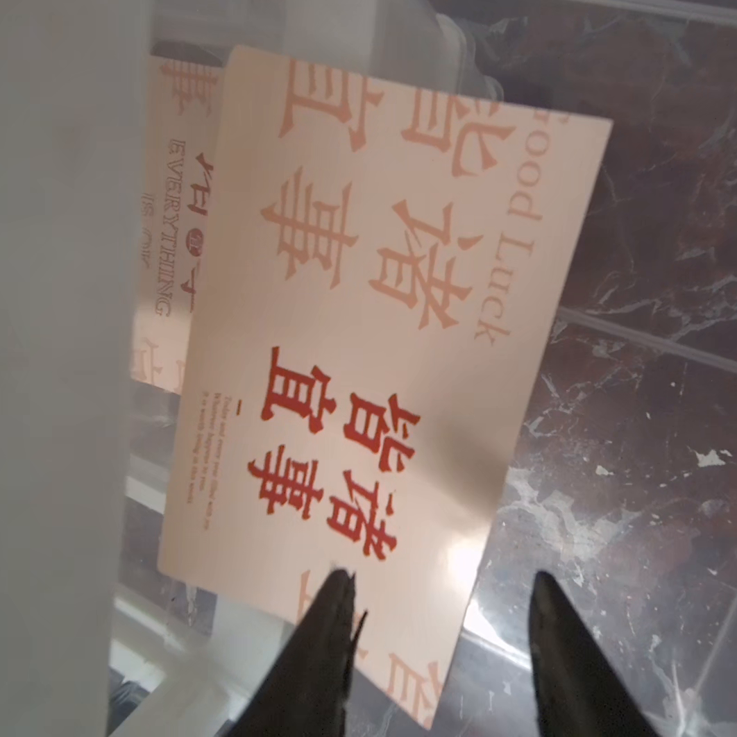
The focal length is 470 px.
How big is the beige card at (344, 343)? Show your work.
Real size ≈ 14.1 cm
Edges: (265, 609), (420, 90)
Size in pixels = √((420 − 265)² + (609 − 90)²) = 542 px
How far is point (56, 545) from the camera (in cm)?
6.6
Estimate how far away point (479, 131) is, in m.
0.100
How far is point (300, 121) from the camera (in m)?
0.115
